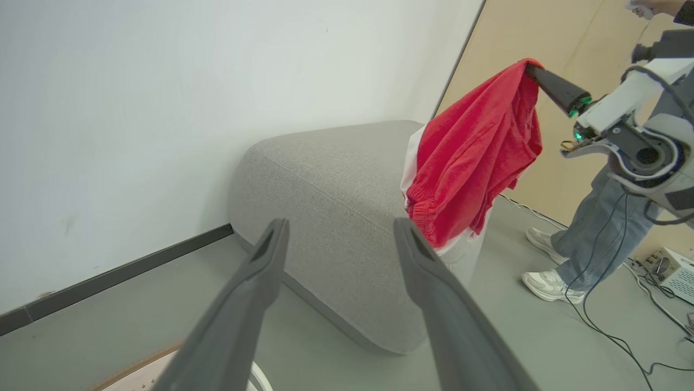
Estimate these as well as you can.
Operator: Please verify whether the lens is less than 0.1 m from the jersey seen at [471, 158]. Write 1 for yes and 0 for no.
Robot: 0
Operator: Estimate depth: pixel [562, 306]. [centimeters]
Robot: 92.6 cm
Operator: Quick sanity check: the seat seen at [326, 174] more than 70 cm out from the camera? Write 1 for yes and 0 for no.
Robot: 0
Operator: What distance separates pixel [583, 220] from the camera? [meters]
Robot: 0.949 m
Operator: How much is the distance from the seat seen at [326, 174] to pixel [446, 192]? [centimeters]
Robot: 27.9 cm
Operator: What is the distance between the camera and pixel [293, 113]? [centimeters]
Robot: 73.1 cm
